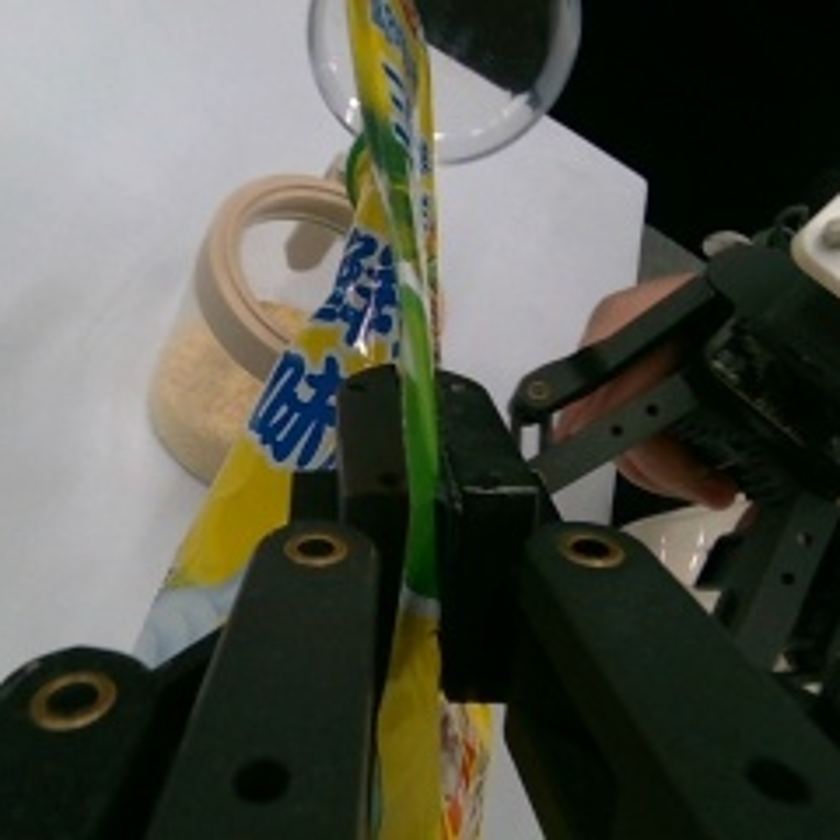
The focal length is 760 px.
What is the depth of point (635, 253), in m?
0.474
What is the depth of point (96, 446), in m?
0.279
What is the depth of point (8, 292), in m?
0.293
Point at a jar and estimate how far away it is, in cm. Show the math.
Pixel: (281, 225)
Edge pixels: (185, 469), (302, 177)
Span in the image = sqrt((302 - 185)**2 + (469 - 177)**2) = 315 px
Real span ~ 11.3 cm
Distance = focal length * real span / span in the image = 760 * 11.3 / 315 = 27.3 cm
